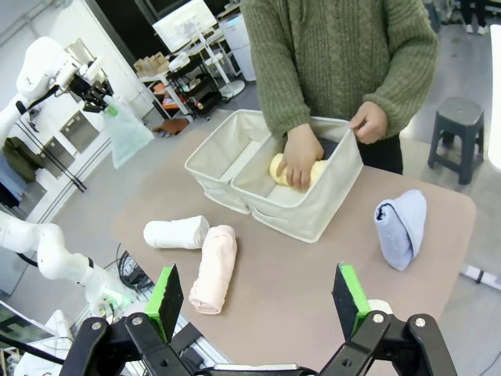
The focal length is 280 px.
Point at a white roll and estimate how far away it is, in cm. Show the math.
Pixel: (186, 233)
Edge pixels: (175, 220), (178, 248)
Apparent span = sqrt((178 - 175)^2 + (248 - 220)^2) = 28 px
Actual span: about 8.3 cm
Distance from the camera = focal length * actual span / apparent span = 280 * 8.3 / 28 = 83.0 cm
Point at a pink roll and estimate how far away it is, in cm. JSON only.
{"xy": [207, 294], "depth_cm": 60.2}
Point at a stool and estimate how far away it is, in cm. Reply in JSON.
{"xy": [459, 117], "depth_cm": 126.1}
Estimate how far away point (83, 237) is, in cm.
285.7
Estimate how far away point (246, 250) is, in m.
0.730
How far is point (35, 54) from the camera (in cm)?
54.0
